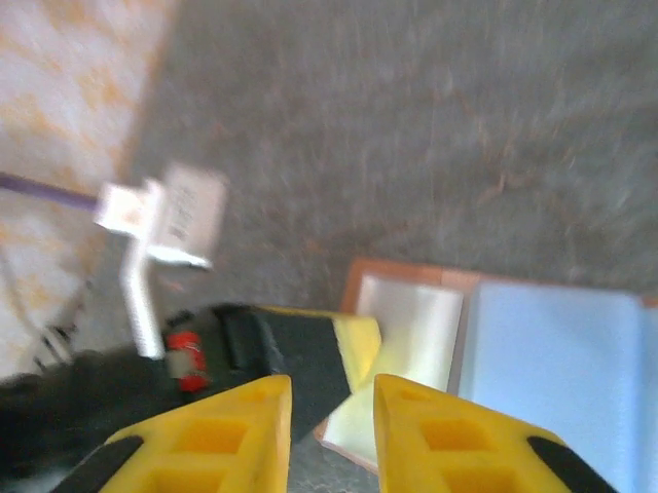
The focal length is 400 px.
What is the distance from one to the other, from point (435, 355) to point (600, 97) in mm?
139

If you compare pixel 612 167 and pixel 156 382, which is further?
pixel 612 167

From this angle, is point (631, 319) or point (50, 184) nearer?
point (631, 319)

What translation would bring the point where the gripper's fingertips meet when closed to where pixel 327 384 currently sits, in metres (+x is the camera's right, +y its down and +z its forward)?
(-0.003, 0.026, 0.080)

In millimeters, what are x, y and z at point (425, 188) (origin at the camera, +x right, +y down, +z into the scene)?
(50, -30, 220)

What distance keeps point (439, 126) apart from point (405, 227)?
2.34 inches

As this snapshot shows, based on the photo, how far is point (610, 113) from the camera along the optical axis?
0.171 metres

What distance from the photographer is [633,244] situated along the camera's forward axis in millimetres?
156

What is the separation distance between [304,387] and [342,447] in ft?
0.231

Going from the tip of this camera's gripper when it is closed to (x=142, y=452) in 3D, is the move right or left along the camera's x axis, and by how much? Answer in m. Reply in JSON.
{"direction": "left", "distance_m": 0.029}

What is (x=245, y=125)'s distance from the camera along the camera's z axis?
1.129ft

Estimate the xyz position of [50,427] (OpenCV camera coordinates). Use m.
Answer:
(-0.099, 0.065, 0.140)

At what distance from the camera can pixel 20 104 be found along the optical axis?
46.5 centimetres

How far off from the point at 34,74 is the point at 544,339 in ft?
1.918

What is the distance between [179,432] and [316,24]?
1.052 ft

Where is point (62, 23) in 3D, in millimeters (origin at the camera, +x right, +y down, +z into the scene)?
(-326, -265, 479)

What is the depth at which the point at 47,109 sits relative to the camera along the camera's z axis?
1.588ft

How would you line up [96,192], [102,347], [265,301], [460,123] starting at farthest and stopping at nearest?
[96,192], [102,347], [265,301], [460,123]

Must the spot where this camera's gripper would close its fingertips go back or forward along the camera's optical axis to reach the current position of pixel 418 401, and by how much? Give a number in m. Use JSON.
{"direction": "back", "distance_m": 0.017}

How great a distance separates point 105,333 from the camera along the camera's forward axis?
0.427m

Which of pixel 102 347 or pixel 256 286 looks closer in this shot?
pixel 256 286

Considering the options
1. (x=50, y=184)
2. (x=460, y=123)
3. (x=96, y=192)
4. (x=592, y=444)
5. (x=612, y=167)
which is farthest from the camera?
(x=96, y=192)

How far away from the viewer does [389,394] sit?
7.9 centimetres

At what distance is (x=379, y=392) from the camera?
0.277ft

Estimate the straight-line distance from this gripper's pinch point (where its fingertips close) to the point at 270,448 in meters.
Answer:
0.027

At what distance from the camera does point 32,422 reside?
13.9 cm

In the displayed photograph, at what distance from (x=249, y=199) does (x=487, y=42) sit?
7.69 inches
